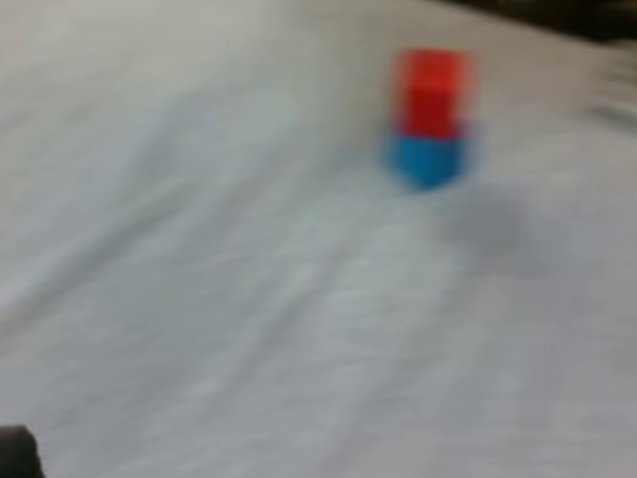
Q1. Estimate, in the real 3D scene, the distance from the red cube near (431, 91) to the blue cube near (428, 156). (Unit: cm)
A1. about 5 cm

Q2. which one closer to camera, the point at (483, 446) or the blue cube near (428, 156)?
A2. the point at (483, 446)

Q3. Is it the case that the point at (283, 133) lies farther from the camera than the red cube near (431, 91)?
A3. yes

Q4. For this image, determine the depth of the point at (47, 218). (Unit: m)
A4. about 0.56 m

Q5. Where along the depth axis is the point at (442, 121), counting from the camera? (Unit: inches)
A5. about 21 in

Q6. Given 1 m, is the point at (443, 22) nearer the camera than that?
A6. yes

